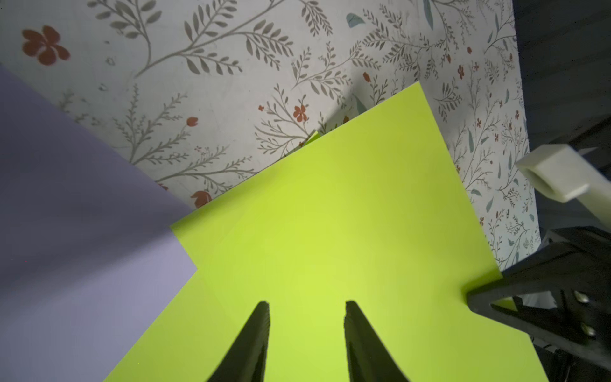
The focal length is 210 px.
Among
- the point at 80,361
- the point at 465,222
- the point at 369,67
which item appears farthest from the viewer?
the point at 369,67

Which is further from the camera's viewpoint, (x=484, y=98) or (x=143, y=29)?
(x=484, y=98)

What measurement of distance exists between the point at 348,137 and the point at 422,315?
0.474 feet

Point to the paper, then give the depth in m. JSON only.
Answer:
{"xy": [330, 231], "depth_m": 0.156}

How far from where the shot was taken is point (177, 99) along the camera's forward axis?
134mm

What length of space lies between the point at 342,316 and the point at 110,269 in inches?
6.01

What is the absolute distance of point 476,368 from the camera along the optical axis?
18.2 cm

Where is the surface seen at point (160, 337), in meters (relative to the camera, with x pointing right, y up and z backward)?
(-0.090, -0.086, -0.133)

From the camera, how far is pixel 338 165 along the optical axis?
15.1cm

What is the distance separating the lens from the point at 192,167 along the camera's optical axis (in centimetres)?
13.9

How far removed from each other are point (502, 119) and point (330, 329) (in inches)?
16.92

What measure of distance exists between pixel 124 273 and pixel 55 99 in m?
0.09

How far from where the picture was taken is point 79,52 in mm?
112

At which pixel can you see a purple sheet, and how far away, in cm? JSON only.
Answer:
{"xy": [83, 247], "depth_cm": 11.4}

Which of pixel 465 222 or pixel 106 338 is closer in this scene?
pixel 106 338

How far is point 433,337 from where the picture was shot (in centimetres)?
17.5

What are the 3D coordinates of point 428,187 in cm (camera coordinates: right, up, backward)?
(9.2, 0.2, -15.9)

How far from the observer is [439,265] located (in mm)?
167

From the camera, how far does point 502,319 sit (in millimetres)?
161
